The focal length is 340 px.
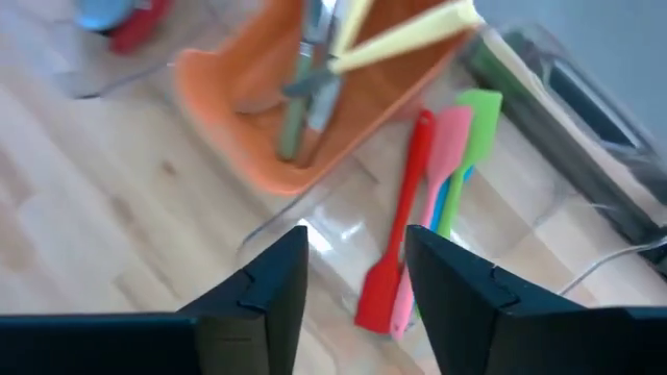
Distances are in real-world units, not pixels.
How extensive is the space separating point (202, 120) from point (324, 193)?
0.127 m

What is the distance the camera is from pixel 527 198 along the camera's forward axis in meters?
0.304

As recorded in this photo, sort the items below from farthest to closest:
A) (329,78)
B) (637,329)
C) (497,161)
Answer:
(497,161)
(329,78)
(637,329)

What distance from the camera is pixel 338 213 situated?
325 mm

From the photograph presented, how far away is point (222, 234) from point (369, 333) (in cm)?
17.3

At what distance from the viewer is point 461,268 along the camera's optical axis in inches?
3.01

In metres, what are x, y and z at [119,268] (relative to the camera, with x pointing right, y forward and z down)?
(-0.222, 0.352, 0.084)

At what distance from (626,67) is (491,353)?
13.63 inches

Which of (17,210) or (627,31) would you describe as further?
(17,210)

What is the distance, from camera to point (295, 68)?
317mm

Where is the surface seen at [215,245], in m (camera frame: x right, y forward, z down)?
(-0.117, 0.340, 0.058)

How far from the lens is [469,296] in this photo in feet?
0.229

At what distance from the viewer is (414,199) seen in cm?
31.4

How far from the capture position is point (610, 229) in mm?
296

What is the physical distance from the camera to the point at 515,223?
1.003 ft

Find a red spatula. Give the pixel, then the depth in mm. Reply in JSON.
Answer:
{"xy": [396, 225], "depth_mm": 316}

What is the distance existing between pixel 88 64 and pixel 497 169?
0.421 m

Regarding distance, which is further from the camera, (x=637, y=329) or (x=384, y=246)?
(x=384, y=246)
